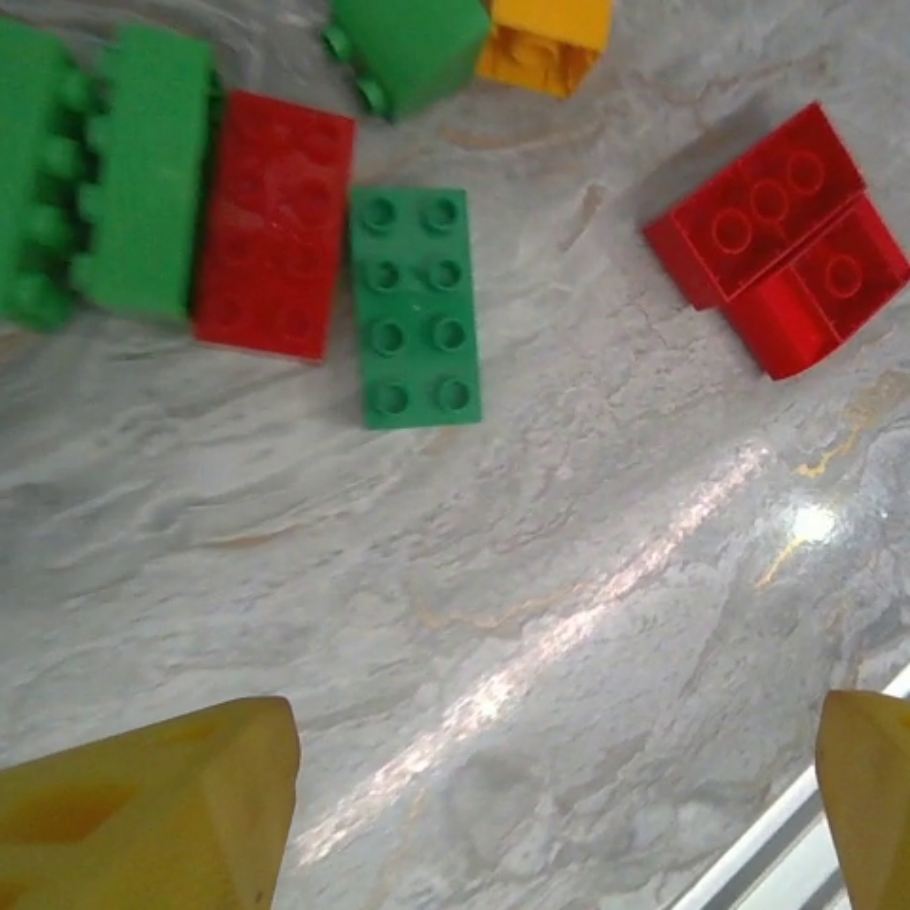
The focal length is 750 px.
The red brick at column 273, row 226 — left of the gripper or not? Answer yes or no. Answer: Yes
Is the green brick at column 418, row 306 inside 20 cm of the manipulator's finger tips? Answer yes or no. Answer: Yes
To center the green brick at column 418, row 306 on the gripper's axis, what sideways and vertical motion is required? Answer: 3.6 cm to the left / 2.2 cm up
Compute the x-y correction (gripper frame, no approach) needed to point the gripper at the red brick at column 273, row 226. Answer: 7.1 cm to the left / 4.3 cm up
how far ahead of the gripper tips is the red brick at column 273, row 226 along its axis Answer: 12.4 cm
